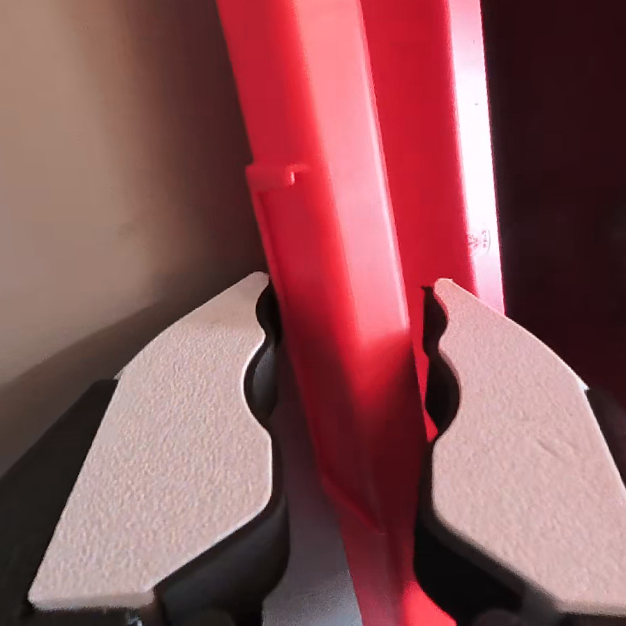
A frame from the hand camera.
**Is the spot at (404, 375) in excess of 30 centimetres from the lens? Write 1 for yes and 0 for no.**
0

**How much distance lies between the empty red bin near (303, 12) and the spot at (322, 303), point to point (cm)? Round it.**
about 5 centimetres

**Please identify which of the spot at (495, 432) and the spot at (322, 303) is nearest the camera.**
the spot at (495, 432)

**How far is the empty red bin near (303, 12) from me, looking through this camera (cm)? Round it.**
about 9 centimetres

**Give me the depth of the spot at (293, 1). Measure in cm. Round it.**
about 9 centimetres

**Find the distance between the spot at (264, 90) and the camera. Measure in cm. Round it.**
about 10 centimetres

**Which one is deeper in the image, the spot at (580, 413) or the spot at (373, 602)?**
the spot at (373, 602)

